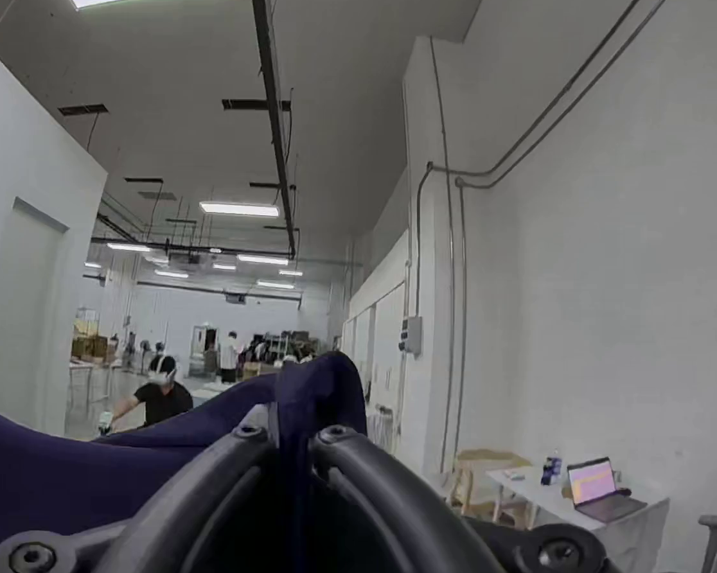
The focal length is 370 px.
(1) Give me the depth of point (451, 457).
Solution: I'd estimate 3.19 m.
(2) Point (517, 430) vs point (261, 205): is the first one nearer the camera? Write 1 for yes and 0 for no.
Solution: 1
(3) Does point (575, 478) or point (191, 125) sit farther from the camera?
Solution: Point (191, 125) is farther.
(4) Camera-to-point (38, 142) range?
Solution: Roughly 1.99 m.
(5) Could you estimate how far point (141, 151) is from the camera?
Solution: Depth: 6.48 m.
